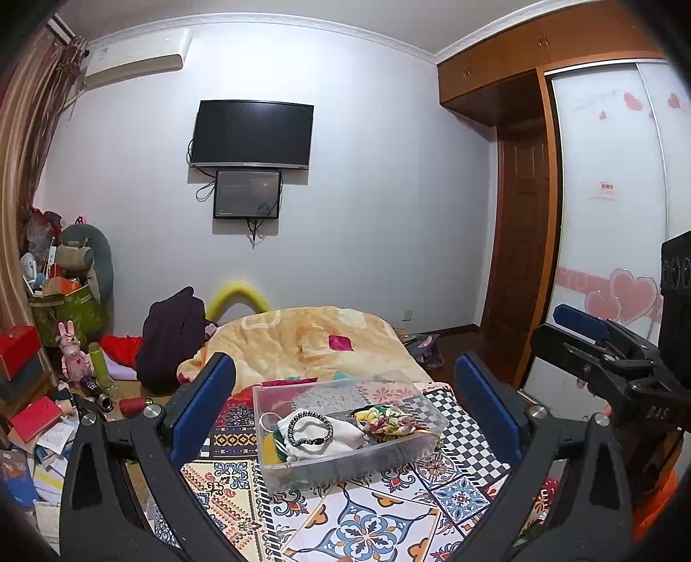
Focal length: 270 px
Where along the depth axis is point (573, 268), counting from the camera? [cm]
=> 100.7
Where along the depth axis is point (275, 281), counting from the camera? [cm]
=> 167.5
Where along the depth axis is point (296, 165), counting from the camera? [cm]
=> 148.8
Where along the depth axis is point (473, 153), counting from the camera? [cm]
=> 202.1
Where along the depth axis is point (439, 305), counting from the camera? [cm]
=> 222.7
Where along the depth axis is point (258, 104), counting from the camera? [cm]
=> 130.1
